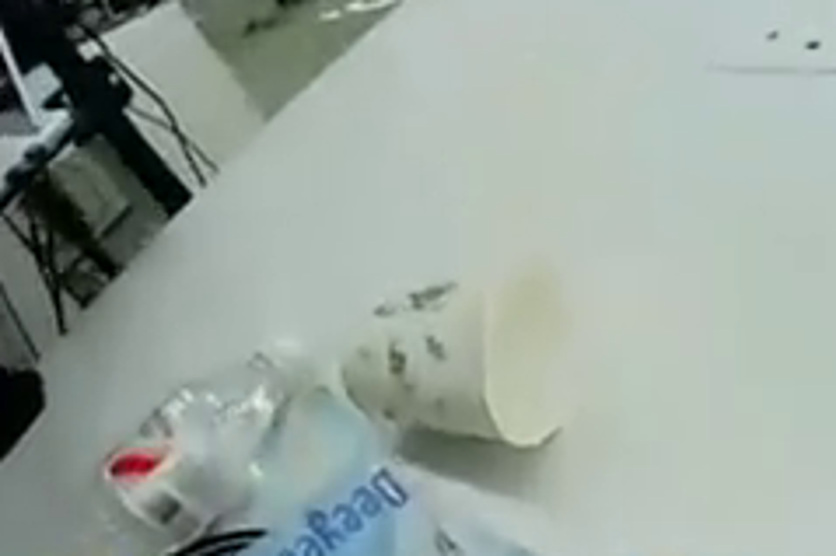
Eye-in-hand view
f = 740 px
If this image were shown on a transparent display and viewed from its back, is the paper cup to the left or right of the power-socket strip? Right.
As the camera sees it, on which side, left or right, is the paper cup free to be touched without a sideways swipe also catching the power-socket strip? Left.
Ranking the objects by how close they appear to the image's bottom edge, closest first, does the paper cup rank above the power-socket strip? Yes.
